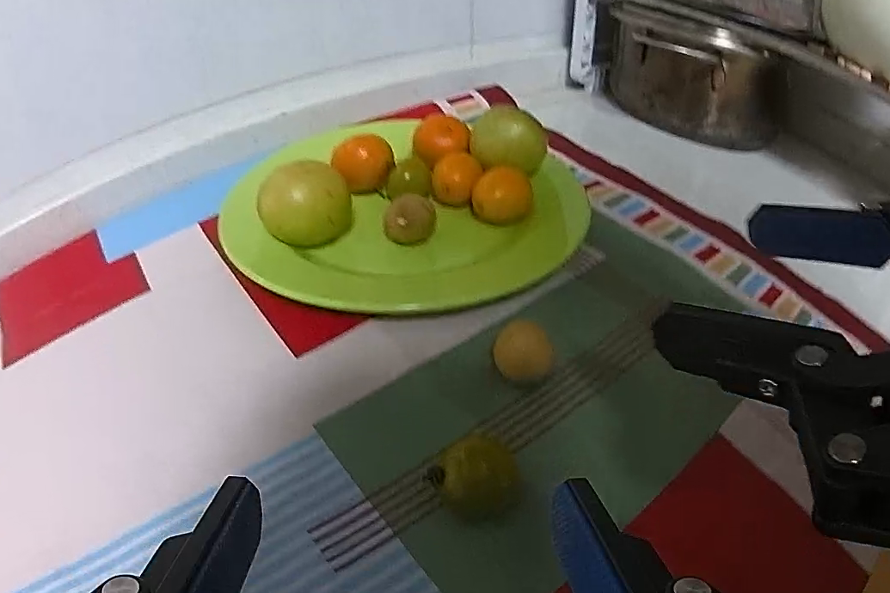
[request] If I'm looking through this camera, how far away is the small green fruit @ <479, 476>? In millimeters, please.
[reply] Its depth is about 167 mm.
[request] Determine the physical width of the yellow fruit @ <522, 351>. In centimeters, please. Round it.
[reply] Probably around 3 cm.
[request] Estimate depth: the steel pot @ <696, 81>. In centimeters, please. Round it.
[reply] Maybe 37 cm.
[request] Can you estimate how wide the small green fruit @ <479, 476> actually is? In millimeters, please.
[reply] Maybe 29 mm.
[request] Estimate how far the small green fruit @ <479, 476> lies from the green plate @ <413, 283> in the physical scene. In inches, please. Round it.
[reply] I'd say 4 in.
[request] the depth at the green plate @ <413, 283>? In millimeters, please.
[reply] Looks like 249 mm.
